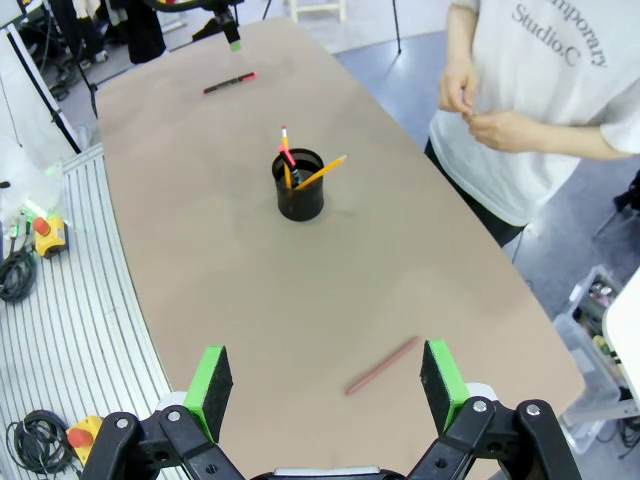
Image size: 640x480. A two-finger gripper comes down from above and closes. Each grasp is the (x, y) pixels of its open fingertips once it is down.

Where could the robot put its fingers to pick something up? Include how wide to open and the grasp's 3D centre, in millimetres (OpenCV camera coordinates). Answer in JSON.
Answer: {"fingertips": [[301, 172], [324, 193]], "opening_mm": 54, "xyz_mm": [-10, -102, 543]}

